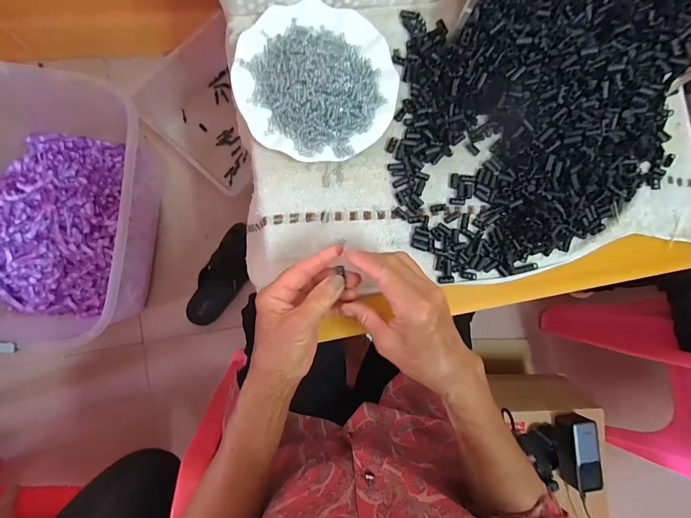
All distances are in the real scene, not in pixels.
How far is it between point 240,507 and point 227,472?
0.039 m

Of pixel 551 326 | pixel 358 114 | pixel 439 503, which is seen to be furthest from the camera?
pixel 551 326

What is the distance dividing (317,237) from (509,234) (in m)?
0.234

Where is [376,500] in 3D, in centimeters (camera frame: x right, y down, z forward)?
(2.8, 22.0, 33.2)

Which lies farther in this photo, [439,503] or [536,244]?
[536,244]

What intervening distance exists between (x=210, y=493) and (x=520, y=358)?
2.860 feet

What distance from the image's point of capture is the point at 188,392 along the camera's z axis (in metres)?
0.877

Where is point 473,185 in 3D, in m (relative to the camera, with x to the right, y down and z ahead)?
(0.158, -0.091, 0.450)

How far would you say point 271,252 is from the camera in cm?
41.7

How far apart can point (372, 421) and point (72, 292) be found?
2.300ft

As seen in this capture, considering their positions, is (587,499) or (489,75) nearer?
(489,75)

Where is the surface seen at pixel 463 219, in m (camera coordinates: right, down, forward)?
(0.145, -0.049, 0.450)

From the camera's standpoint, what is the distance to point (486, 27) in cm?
41.0

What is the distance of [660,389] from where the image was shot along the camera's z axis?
0.894 m

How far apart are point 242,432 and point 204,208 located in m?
0.694

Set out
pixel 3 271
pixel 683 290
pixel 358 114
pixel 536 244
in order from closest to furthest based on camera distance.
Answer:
pixel 358 114
pixel 536 244
pixel 683 290
pixel 3 271

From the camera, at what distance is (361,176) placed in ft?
1.436

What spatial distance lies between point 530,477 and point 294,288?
299 mm

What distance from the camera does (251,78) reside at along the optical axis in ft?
1.341

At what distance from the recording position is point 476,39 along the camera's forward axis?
0.416 m

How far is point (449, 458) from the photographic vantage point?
0.442 meters

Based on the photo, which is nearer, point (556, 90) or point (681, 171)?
point (556, 90)

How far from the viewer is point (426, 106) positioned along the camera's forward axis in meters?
0.442
